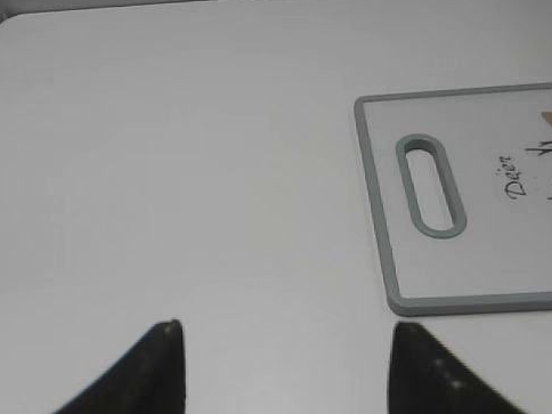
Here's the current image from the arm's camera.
distance from camera to pixel column 325, row 399? No need to be exact. Tell me briefly.
Estimated at 33 cm.
Measured from the camera, is pixel column 87, row 14 farther than pixel column 220, row 103? Return a boolean.
true
Out of pixel column 103, row 55 and pixel column 294, row 200, which one is the farther away? Tell me briefly.
Farther: pixel column 103, row 55
Camera distance of pixel column 505, row 205? No need to be exact. Tell me briefly.
Close to 41 cm.
how far away is pixel column 467, row 112 from the camera in this shot
No need to be exact. Tell me briefly.
Approximately 49 cm.
